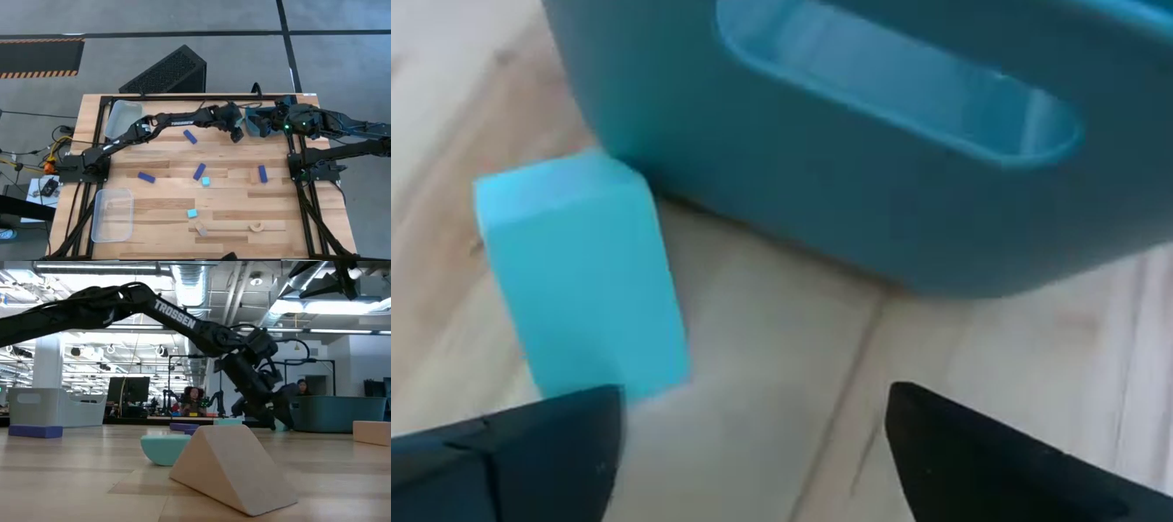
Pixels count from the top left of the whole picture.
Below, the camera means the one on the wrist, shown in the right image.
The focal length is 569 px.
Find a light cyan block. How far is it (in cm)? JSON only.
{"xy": [585, 279], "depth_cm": 10.3}
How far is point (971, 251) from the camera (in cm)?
10.1
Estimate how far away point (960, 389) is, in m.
0.119
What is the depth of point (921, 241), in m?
0.104
